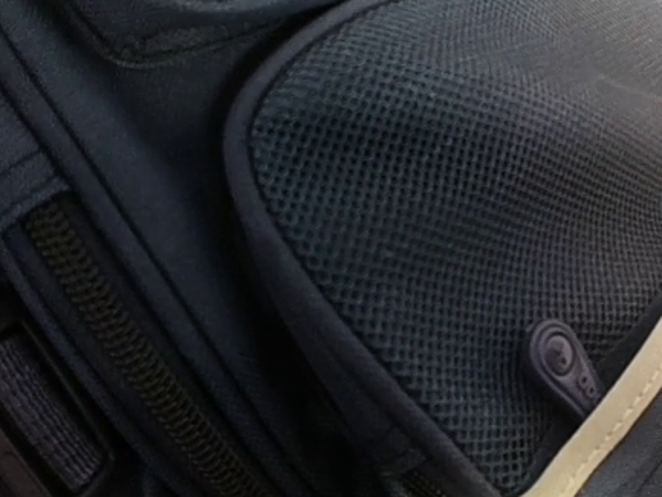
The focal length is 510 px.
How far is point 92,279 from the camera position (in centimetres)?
7.1

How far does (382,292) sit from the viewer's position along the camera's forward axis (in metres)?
0.08

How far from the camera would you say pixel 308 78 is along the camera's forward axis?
0.09 m

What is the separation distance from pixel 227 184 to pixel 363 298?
30 mm

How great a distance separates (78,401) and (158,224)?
30 millimetres

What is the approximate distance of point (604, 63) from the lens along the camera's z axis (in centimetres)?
12.3

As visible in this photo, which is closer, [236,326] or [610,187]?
[236,326]

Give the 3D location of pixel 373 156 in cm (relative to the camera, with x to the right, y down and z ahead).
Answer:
(0.7, -1.6, 8.8)

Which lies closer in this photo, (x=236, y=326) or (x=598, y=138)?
(x=236, y=326)

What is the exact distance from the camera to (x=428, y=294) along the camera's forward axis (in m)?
0.09

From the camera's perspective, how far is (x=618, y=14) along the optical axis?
0.14 meters

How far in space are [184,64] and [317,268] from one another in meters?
0.04

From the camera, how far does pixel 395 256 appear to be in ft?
0.28

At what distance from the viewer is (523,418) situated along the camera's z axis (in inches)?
3.33

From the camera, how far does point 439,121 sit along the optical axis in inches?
3.67

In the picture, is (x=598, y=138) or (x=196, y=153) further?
(x=598, y=138)

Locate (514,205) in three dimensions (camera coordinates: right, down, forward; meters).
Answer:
(0.036, -0.009, 0.097)

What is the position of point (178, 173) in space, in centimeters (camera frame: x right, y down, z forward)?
(-2.5, -1.2, 8.2)
